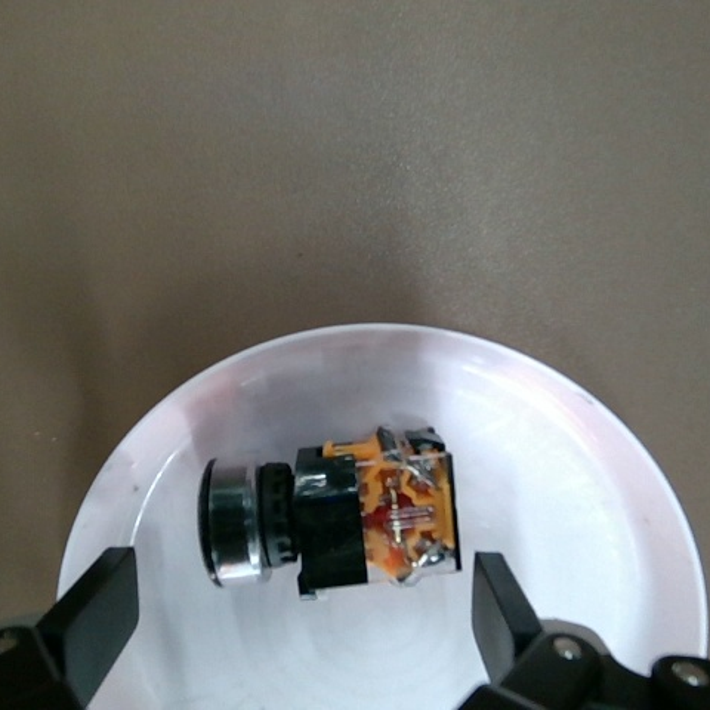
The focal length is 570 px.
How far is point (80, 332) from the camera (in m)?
0.173
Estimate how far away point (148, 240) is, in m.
0.169
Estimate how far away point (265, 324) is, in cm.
17.2
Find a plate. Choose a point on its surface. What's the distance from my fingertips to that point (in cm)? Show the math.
Where the fingertips would meet: at (310, 565), depth ~ 16.4 cm
Plate: at (562, 491), depth ~ 16.8 cm
Forward = object depth - fingertip depth = 16.8 - 16.4 = 0.4 cm
Right of the fingertips ~ 7.4 cm
Down from the fingertips ~ -2.0 cm
Straight-line distance = sqrt(forward**2 + right**2 + down**2) = sqrt(0.4**2 + 7.4**2 + (-2.0)**2) = 7.7 cm
